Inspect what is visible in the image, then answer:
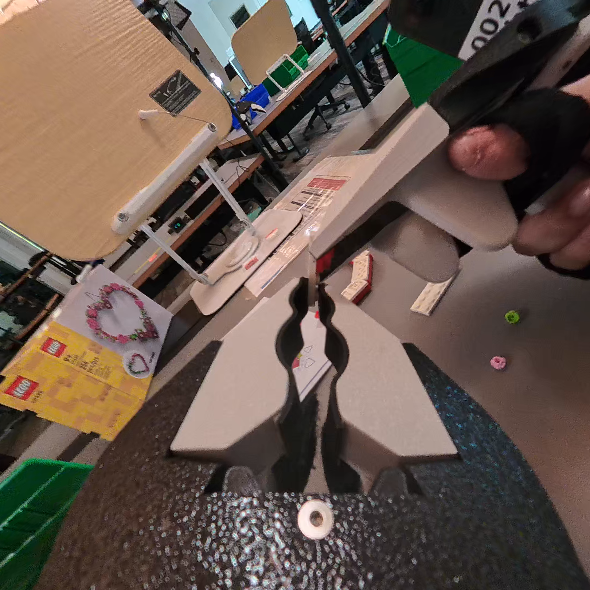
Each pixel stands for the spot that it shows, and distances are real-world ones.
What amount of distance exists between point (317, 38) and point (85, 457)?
5.326 metres

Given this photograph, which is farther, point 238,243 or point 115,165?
point 238,243

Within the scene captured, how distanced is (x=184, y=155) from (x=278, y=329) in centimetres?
41.1

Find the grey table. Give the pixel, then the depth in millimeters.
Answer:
[530,401], 145 millimeters

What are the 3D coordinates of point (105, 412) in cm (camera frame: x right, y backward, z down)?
(-23.0, -36.4, 14.6)

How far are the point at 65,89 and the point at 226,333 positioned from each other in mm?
357

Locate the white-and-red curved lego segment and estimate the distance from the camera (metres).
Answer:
(360,276), 0.282 metres

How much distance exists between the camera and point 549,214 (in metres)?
0.122

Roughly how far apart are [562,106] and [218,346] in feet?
0.454

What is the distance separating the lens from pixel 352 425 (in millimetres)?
67

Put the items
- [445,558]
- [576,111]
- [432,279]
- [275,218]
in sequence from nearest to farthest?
1. [445,558]
2. [576,111]
3. [432,279]
4. [275,218]

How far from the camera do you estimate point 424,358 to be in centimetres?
8.7

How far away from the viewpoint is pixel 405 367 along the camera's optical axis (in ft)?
0.272

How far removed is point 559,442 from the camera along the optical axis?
12.8 centimetres

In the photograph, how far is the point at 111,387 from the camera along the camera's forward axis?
0.382 m

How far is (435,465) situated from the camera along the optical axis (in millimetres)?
57

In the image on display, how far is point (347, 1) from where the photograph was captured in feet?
15.178

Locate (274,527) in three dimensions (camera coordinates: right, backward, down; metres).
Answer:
(-0.003, -0.046, 0.039)

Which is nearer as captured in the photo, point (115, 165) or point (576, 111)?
point (576, 111)
